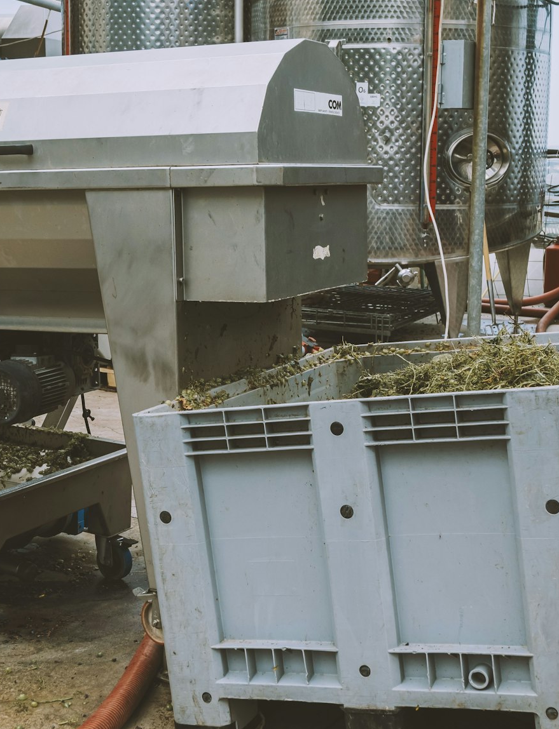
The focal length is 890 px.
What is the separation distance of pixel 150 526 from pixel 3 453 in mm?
1228

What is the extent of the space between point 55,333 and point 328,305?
292cm

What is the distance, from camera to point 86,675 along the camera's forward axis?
2.19 meters

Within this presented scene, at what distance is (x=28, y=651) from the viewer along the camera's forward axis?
7.61ft

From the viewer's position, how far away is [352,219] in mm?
2291

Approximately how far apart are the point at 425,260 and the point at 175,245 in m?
2.44

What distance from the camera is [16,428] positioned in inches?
117

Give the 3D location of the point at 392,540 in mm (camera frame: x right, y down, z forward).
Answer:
(208, 325, 1645)

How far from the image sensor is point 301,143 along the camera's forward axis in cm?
200

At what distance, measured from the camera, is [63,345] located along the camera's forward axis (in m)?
2.55

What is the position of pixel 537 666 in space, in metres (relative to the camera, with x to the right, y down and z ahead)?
(0.45, 0.53, 1.56)

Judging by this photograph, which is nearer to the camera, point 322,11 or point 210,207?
point 210,207

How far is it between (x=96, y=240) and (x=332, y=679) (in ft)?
3.52

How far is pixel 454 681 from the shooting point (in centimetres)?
162

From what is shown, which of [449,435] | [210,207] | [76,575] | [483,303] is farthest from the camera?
[483,303]

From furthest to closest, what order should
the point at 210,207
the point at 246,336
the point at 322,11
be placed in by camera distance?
the point at 322,11 → the point at 246,336 → the point at 210,207

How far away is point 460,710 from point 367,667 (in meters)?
0.43

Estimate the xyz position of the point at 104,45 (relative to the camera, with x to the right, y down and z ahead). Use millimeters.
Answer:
(-853, -1559, 4388)

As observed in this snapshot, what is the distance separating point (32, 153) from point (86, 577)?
1380 mm

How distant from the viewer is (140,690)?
6.58 feet

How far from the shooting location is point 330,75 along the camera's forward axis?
7.00 feet

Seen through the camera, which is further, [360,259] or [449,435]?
[360,259]

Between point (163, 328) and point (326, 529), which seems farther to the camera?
point (163, 328)
